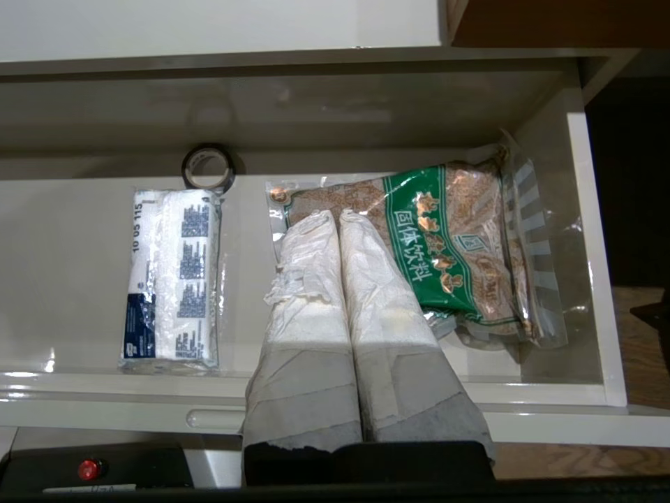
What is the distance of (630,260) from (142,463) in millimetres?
944

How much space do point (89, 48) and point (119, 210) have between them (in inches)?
8.68

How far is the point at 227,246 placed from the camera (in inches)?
19.88

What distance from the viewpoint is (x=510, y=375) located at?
490 mm

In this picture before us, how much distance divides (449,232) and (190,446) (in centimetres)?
42.6

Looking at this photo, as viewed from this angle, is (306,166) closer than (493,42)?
No

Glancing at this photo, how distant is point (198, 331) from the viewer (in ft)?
1.461

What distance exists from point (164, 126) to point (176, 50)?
0.141 m

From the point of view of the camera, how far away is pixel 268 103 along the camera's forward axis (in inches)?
16.53

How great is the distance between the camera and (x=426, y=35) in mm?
340

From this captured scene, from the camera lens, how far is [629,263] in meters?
0.930

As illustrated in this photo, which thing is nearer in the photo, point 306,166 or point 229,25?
point 229,25

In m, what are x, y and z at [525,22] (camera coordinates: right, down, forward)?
(0.126, -0.152, 0.309)

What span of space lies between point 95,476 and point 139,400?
1.032 ft

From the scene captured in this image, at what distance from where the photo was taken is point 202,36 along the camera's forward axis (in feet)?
1.112

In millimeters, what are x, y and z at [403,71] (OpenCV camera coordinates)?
(55, -146, 372)

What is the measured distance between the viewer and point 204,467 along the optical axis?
567mm

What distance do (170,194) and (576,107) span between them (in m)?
0.395

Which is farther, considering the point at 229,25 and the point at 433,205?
the point at 433,205

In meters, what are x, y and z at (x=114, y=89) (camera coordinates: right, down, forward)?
(-0.196, -0.144, 0.385)

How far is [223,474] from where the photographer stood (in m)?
0.563
